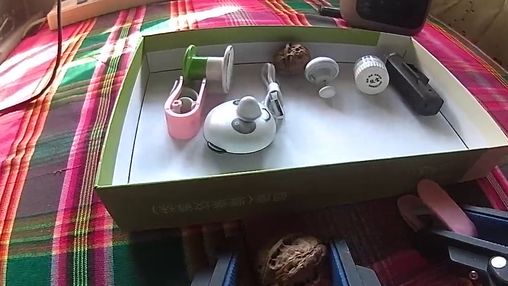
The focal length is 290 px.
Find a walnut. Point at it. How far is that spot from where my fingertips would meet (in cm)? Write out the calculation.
Where the fingertips would meet: at (283, 246), depth ≈ 13.1 cm
Walnut: at (290, 61), depth ≈ 20.2 cm
Ahead = object depth - fingertip depth = 20.2 - 13.1 = 7.1 cm
Right of the fingertips ≈ 0.5 cm
Down from the fingertips ≈ -11.6 cm
Total distance = √(ahead² + right² + down²) = √(7.1² + 0.5² + (-11.6)²) = 13.6 cm
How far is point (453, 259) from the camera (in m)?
0.11
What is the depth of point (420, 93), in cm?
20.0
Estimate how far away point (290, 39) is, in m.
0.22
